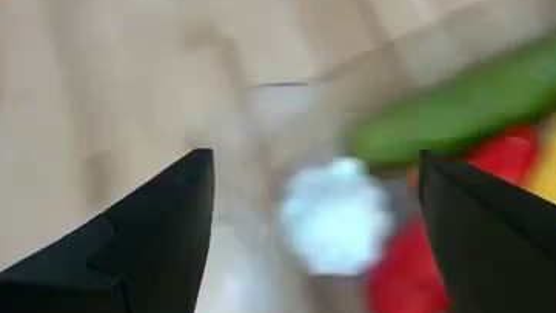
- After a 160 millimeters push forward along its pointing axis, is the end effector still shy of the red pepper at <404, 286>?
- Nope.
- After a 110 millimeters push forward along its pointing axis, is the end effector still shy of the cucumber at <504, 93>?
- Yep.
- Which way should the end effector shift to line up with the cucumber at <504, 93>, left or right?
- Right.
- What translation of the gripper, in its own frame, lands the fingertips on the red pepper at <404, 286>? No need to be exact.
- Right 2 inches, down 5 inches and forward 4 inches.
